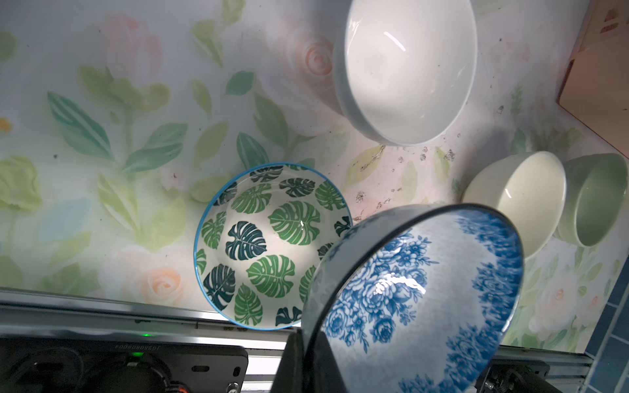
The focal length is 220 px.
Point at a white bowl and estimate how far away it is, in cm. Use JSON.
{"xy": [521, 184], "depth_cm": 26.4}
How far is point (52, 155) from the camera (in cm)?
15.7
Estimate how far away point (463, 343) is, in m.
0.130
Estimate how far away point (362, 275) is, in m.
0.128
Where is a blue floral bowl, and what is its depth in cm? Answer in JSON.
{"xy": [411, 302], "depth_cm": 13.7}
